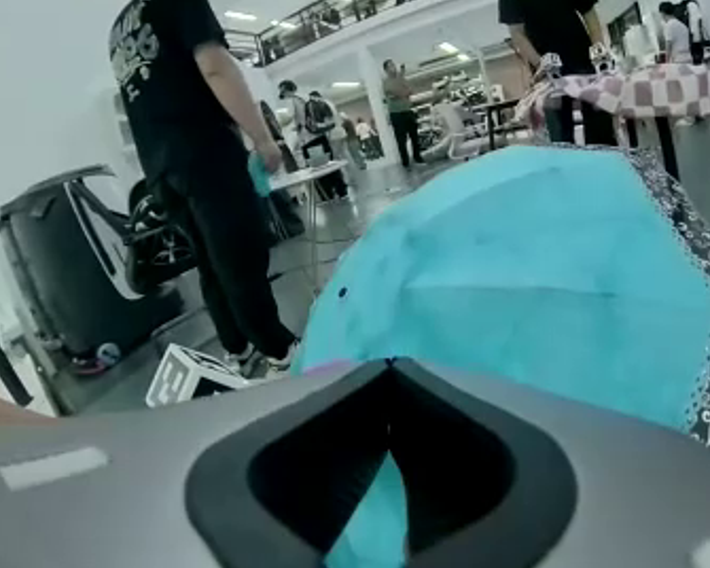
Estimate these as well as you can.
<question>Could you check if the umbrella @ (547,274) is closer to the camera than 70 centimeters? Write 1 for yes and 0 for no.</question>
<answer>1</answer>
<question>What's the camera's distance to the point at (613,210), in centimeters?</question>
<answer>It's roughly 32.9 centimeters from the lens.</answer>
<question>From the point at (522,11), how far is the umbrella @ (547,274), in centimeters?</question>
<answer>Around 184.0 centimeters, point to point.</answer>
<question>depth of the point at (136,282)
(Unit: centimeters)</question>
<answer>That's 145.3 centimeters.</answer>
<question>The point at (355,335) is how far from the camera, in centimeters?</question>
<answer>Depth: 49.0 centimeters.</answer>
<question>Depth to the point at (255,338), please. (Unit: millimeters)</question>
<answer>1266 millimeters, roughly.</answer>
